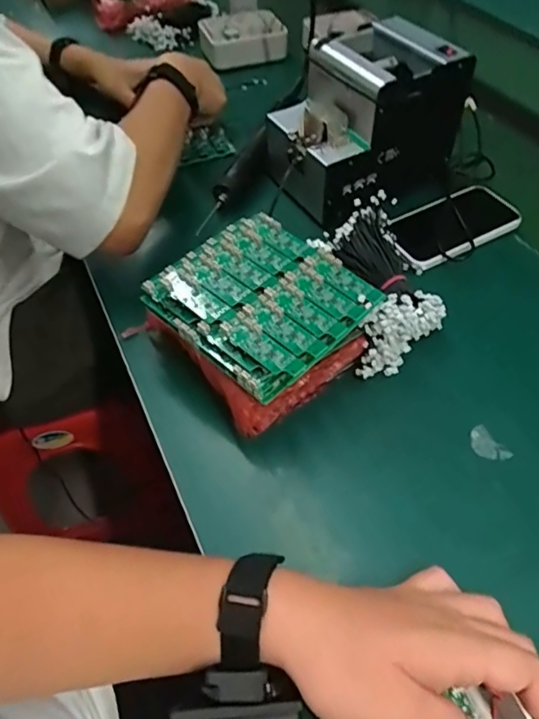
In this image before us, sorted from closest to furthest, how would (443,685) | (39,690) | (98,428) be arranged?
(443,685)
(39,690)
(98,428)

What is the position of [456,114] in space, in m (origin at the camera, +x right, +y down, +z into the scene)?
(0.208, -0.273, 0.578)

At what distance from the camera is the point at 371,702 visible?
0.250m

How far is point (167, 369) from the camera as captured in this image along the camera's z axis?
498 mm

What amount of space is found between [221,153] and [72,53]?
10.35 inches

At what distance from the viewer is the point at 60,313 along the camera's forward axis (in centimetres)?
66.5

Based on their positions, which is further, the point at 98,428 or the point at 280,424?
the point at 98,428

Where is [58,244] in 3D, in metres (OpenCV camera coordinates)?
(-0.199, -0.108, 0.490)

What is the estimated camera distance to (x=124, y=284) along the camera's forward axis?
0.568 meters

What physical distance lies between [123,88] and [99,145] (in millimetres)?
407

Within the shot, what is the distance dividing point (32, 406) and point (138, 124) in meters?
0.391

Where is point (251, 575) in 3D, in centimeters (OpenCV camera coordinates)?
(-1.0, 12.3, 29.7)

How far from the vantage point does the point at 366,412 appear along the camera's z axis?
0.451m

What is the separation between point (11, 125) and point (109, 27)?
25.93 inches

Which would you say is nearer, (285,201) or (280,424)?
(280,424)

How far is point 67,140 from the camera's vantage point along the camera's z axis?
424 millimetres

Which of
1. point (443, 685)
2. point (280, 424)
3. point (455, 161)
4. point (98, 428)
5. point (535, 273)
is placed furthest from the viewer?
point (98, 428)

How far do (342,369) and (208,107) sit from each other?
39.9cm

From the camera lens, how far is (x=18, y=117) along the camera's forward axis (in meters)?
0.440

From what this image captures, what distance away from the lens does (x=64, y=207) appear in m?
0.450

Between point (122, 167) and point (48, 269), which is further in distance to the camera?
point (48, 269)

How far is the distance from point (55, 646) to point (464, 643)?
0.759 feet

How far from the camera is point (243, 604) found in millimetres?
283
